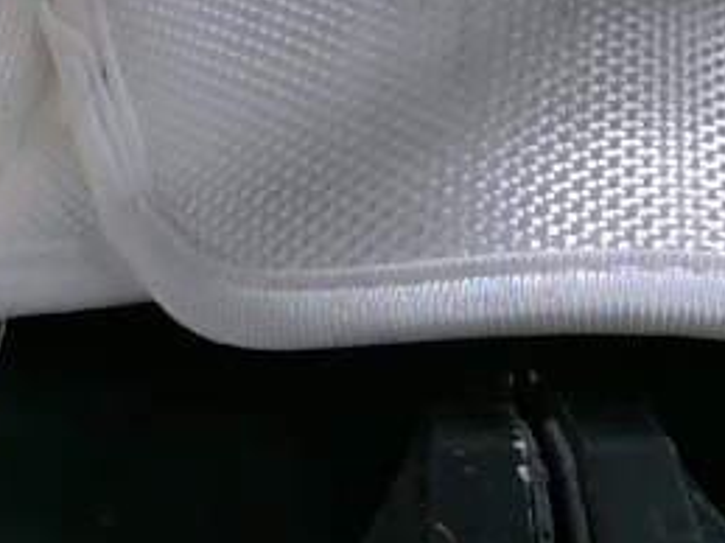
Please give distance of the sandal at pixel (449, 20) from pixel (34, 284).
Straight line: 46 mm.
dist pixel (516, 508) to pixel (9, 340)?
My estimate is 71 mm.
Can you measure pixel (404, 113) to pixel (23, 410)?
Close to 53 mm.
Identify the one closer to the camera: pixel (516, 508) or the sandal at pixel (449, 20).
The nearer one is pixel (516, 508).
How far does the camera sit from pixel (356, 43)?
Looks like 99 mm.
